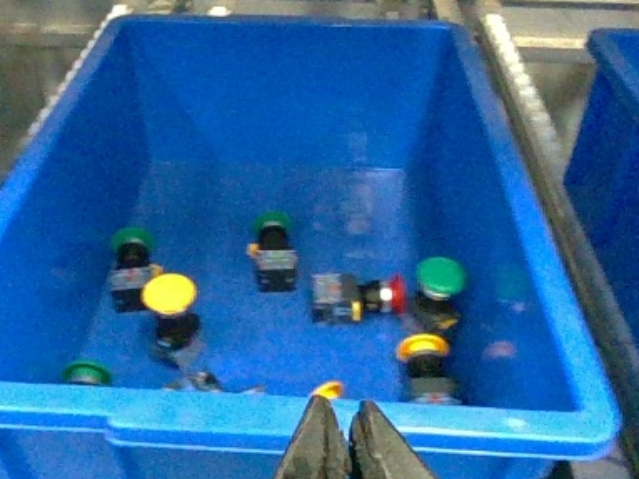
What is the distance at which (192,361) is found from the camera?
20.79 inches

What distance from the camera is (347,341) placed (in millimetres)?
557

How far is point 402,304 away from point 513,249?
0.157 metres

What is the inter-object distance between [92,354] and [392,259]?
0.960 feet

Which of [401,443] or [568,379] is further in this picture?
[568,379]

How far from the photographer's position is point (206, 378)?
503 mm

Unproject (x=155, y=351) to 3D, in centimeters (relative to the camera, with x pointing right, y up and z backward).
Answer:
(-13.4, -9.1, -53.5)

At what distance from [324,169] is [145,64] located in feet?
0.754

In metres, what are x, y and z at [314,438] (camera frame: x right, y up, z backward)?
(-0.001, -0.025, -0.084)

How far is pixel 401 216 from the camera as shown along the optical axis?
2.340ft

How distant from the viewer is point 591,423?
322 mm

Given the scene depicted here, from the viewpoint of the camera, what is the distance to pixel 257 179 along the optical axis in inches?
29.89

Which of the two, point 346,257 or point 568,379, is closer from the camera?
point 568,379

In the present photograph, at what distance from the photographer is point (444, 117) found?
2.226 ft

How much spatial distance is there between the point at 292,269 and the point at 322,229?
98mm

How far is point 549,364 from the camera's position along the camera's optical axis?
371 mm
